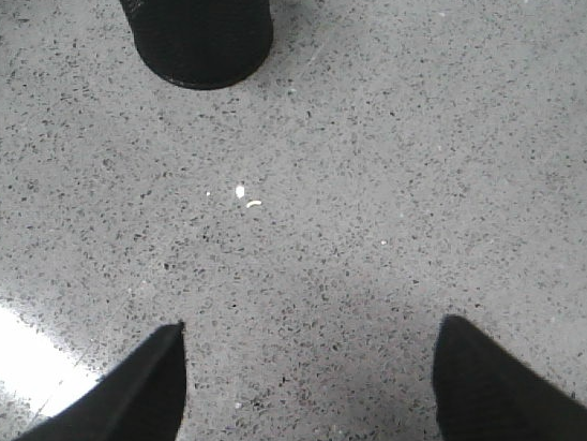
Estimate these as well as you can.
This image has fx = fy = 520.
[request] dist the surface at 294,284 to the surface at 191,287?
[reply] 2.1 inches
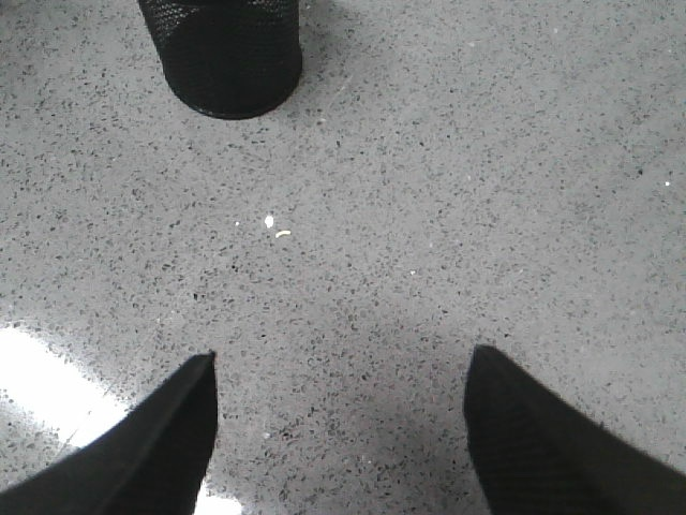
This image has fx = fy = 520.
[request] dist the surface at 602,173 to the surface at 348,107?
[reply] 6.2 inches
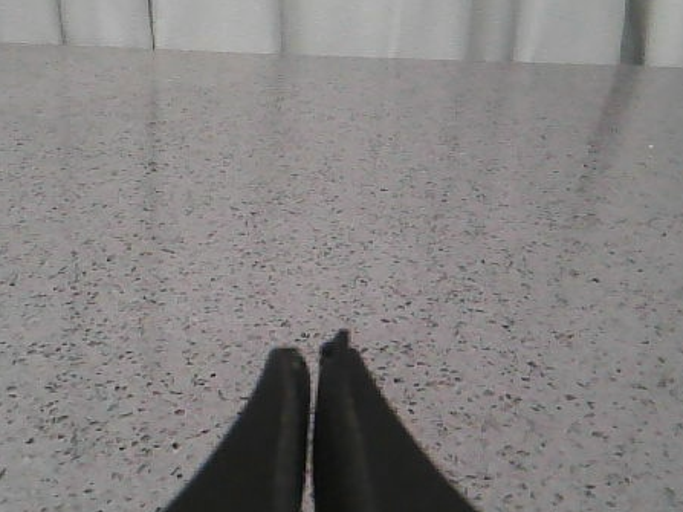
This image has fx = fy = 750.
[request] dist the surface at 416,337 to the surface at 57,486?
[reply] 5.1 inches
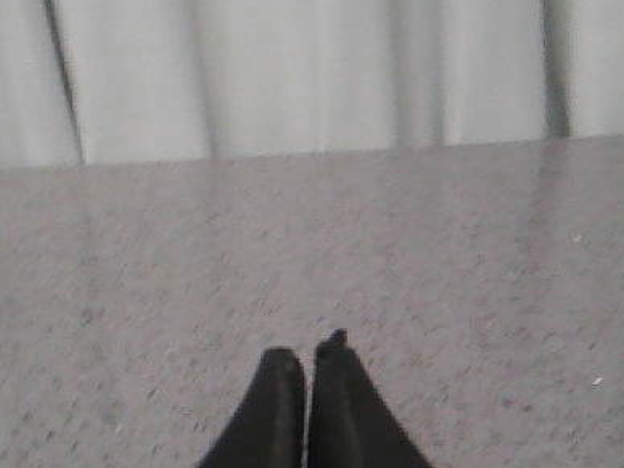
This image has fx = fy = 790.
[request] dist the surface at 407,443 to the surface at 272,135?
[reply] 22.9 inches
